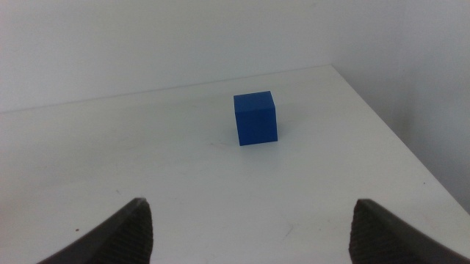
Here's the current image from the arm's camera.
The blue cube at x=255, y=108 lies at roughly 410 mm from the camera.
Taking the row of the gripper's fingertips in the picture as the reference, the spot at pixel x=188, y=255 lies below it.
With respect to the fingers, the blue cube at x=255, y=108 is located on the right.
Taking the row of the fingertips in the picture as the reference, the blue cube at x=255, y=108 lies above it.
